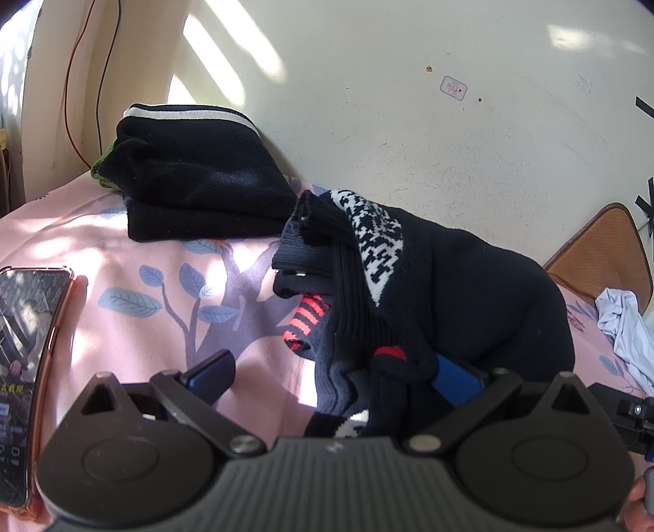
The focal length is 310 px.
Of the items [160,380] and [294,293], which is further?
[294,293]

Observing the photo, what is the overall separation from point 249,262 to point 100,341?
0.138 metres

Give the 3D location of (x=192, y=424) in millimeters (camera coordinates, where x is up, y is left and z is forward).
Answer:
(-36, 36, 65)

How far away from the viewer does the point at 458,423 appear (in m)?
0.066

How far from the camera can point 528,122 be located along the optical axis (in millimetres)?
328

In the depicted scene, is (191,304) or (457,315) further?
(191,304)

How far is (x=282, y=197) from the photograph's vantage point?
284mm

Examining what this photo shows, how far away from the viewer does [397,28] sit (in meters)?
0.284

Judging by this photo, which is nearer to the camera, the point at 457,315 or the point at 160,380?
the point at 160,380

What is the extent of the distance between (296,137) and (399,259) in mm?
324

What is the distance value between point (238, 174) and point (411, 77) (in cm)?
25.5

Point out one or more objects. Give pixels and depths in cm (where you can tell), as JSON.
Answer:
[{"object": "white crumpled cloth", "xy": [626, 327]}, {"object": "pink case", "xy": [45, 374]}, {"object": "cream wall", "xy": [409, 102], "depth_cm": 34.4}]

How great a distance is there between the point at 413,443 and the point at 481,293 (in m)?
0.101

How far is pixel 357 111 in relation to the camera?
35.9cm

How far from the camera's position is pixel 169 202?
0.754ft

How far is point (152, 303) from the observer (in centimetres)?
17.4

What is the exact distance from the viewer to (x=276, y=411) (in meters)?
0.148

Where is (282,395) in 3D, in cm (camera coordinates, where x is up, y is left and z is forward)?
(-6.3, 2.8, 15.7)
